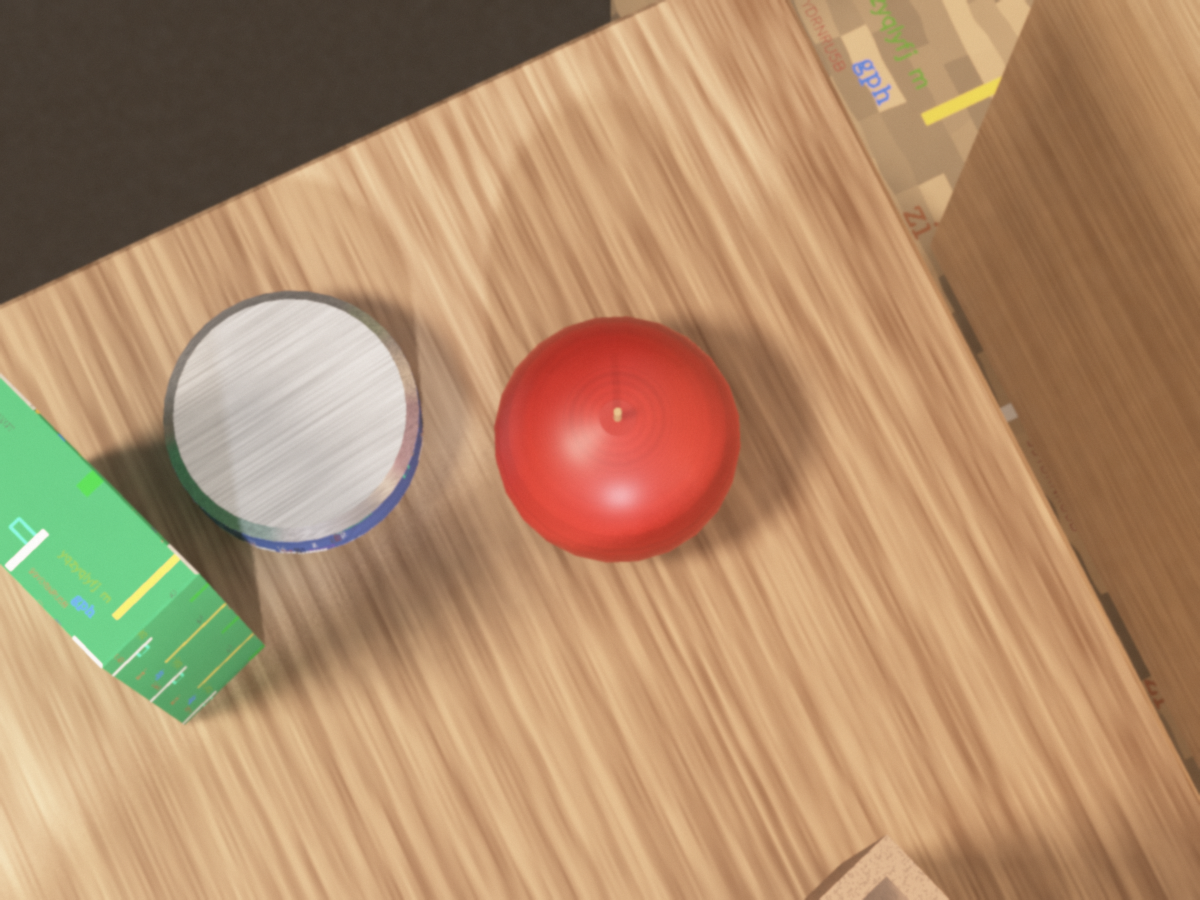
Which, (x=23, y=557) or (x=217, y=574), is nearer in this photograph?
(x=23, y=557)

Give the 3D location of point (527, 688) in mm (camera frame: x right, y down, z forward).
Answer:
(-24, 80, 1050)

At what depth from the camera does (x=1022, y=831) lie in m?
1.042

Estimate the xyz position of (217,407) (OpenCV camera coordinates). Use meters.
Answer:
(-0.126, -0.014, 1.032)

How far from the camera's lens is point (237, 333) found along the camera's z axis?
3.400 feet

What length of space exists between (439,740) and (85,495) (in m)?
0.206

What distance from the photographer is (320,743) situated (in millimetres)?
1047

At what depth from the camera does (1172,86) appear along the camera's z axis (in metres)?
1.256

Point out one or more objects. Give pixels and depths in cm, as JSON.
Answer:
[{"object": "box", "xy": [110, 571], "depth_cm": 87.9}]

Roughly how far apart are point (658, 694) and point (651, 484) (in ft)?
0.301

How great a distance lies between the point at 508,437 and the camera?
3.308ft

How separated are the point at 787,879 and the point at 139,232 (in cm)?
65.7

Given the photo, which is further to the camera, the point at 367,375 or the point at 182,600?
the point at 367,375

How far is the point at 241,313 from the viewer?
3.404 feet

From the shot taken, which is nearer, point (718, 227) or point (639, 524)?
point (639, 524)

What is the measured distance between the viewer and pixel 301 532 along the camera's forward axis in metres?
1.026

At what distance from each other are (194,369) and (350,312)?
0.180ft

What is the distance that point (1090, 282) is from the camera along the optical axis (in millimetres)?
1520
